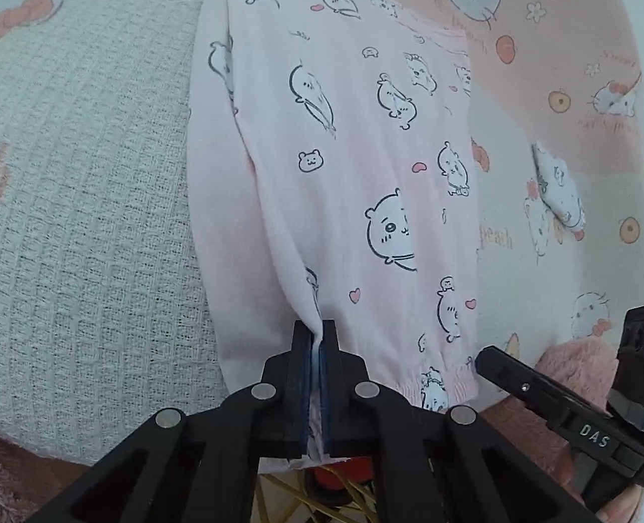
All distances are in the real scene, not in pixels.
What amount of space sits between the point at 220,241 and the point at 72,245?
0.06 meters

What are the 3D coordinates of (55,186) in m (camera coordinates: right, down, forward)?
(-0.100, -0.027, 0.082)

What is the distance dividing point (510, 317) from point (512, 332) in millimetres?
17

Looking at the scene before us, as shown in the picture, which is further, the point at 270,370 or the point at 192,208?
the point at 192,208

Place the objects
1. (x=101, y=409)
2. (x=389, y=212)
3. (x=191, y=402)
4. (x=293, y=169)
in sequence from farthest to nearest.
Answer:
(x=389, y=212) → (x=293, y=169) → (x=191, y=402) → (x=101, y=409)

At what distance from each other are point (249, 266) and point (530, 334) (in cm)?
33.9

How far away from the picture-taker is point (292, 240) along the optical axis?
0.12 m

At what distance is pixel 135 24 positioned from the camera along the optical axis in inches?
3.97

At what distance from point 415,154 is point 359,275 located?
102 millimetres

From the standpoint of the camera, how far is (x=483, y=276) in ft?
0.77

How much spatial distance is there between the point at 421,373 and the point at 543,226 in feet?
1.22

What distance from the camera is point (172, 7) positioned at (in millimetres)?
112

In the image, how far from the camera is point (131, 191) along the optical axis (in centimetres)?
10.0

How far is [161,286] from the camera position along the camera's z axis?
0.343 feet

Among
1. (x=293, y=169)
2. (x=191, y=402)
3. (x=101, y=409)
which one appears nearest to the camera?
(x=101, y=409)

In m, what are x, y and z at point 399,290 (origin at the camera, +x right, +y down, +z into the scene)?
(0.041, 0.015, 0.160)

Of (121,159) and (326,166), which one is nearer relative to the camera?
(121,159)

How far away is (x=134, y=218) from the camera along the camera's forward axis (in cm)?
10.1

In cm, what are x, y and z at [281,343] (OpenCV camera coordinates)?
(-1.6, 3.3, 12.2)

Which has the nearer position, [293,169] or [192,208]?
[192,208]

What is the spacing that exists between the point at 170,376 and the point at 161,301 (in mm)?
29

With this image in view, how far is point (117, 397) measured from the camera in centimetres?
8.8

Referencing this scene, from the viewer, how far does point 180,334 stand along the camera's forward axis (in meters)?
0.11
